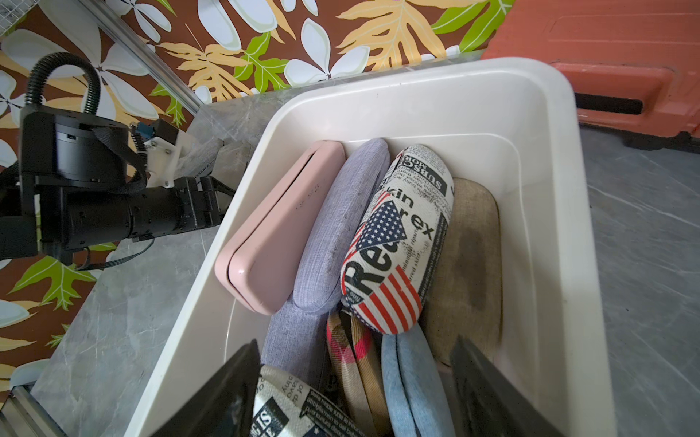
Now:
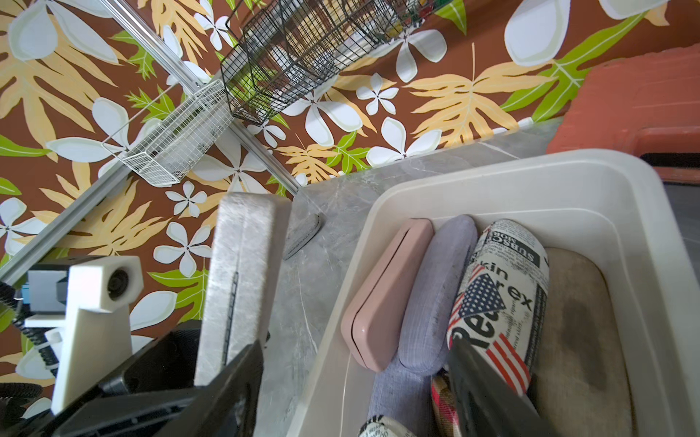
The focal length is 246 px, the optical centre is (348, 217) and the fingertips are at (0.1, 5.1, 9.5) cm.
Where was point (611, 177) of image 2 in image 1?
[527, 95]
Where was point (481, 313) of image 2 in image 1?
[379, 245]
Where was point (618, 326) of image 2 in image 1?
[503, 253]
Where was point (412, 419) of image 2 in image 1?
[306, 357]
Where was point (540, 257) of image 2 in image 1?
[447, 185]
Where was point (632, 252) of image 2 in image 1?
[528, 181]
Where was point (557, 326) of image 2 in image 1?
[453, 254]
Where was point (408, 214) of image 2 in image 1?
[317, 133]
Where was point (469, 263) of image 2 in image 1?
[376, 191]
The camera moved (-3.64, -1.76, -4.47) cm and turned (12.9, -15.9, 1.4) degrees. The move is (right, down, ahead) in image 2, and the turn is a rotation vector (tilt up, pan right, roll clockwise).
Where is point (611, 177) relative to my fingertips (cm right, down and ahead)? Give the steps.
Match in image 1: (527, 95)
Lens distortion: small
Without the rotation = (527, 95) rotated by (-12.9, 15.9, -1.4) degrees = (630, 129)
Disparity in y = 129 - 177 = -48 px
Pixels from centre = 129 - 217 = -88 px
Depth = (focal length * move down - pixels from centre * move ahead) / disparity = (246 * (-1.76) - (-88) * (-4.47)) / (-48) = (-432.96 - 393.36) / (-48) = -826.32 / (-48) = 17.2 cm
Right of the camera: about 18.5 cm
Down from the camera: about -2.6 cm
Offset = (right, down, depth) - fingertips = (18.5, -2.6, 17.2) - (0.1, 5.1, 9.5) = (18.4, -7.7, 7.7) cm
Is that point where the fingertips would close? no
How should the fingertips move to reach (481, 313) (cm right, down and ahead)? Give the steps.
Match in image 1: (379, 245)
Lens distortion: small
Without the rotation = (379, 245) rotated by (-12.9, 15.9, -1.4) degrees = (459, 307)
Disparity in x = 459 - 481 = -22 px
Pixels from centre = 459 - 348 = 111 px
Depth = (focal length * move right - pixels from centre * move ahead) / disparity = (246 * (-3.64) - 111 * (-4.47)) / (-22) = (-895.44 - (-496.17)) / (-22) = -399.27 / (-22) = 18.1 cm
Right of the camera: about 9.8 cm
Down from the camera: about 6.6 cm
Offset = (right, down, depth) - fingertips = (9.8, 6.6, 18.1) - (0.1, 5.1, 9.5) = (9.7, 1.5, 8.6) cm
Is that point where the fingertips would close? no
